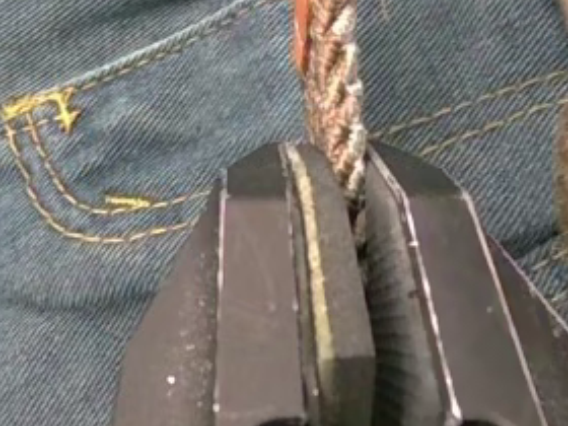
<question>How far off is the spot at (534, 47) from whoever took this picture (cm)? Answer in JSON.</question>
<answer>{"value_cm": 13.4}</answer>
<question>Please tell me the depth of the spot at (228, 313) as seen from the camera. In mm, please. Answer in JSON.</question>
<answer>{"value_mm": 66}</answer>
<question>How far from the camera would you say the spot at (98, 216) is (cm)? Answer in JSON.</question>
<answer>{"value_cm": 15.2}</answer>
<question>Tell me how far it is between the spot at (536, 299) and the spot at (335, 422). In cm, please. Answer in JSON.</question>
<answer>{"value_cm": 2.1}</answer>
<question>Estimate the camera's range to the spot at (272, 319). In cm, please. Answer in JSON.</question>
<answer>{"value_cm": 6.5}</answer>
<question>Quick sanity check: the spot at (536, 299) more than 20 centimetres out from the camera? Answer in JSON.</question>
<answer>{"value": false}</answer>
